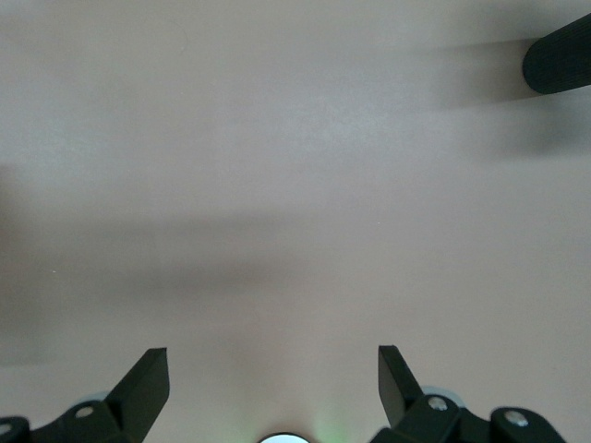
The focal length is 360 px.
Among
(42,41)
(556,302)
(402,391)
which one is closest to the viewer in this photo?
(402,391)

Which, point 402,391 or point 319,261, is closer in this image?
point 402,391

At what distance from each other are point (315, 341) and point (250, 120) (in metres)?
0.430

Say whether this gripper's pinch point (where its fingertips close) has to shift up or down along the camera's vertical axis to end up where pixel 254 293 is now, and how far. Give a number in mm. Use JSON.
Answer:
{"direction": "down", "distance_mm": 73}

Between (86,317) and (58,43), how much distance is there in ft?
1.614

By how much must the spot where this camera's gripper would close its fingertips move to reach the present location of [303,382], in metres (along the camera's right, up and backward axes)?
(0.022, -0.259, -0.547)

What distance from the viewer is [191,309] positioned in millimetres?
682

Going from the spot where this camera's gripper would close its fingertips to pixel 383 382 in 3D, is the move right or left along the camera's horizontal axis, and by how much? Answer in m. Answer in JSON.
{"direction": "right", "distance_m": 0.044}

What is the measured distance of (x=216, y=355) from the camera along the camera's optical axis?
2.296 feet

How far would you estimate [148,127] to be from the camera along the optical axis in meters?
0.621

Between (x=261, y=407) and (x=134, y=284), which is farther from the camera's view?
(x=261, y=407)

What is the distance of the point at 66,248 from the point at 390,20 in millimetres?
703

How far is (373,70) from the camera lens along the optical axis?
604 mm

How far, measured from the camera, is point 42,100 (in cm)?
61.2

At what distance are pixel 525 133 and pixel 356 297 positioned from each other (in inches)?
16.54

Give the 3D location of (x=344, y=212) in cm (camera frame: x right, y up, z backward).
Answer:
(8.5, 1.9, -64.9)

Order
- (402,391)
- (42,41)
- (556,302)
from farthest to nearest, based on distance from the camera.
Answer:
(556,302) > (42,41) > (402,391)

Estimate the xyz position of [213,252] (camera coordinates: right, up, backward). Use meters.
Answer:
(-0.155, -0.055, -0.662)

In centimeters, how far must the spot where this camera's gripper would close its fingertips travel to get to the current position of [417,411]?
7.6

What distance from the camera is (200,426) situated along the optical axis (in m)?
0.729

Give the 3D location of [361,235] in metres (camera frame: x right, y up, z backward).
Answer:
(0.117, -0.024, -0.656)

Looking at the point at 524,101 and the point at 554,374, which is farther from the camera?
the point at 554,374

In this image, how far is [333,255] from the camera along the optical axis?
66.3 centimetres

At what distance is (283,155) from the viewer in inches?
24.81

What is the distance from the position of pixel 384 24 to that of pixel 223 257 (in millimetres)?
492

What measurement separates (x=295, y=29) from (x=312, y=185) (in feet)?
0.860

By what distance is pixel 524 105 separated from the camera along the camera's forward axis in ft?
2.016
